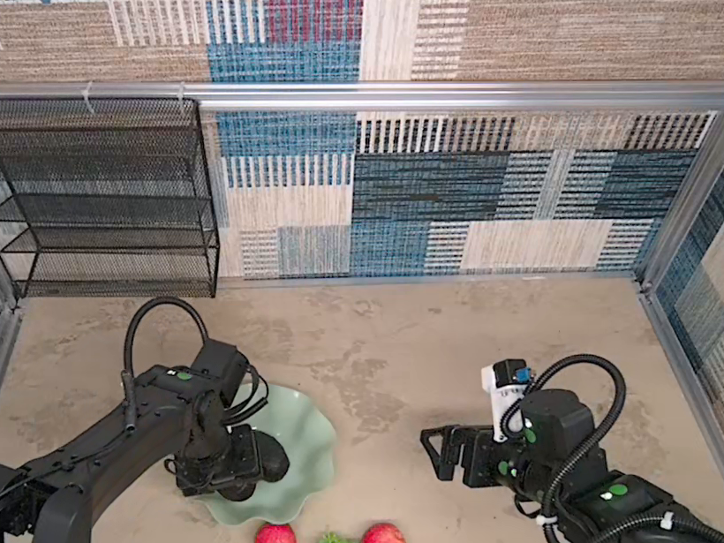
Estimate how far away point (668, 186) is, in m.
1.13
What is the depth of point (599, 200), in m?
1.16
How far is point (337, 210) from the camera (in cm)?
116.0
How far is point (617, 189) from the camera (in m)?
1.14
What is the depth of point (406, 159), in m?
1.09
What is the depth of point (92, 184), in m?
1.12
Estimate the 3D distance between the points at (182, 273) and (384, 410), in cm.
46.7
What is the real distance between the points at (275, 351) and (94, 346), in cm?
31.0
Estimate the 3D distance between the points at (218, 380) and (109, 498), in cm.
22.2
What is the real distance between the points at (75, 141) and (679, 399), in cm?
103.8
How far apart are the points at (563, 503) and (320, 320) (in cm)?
62.8
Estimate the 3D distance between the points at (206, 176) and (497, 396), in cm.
56.5
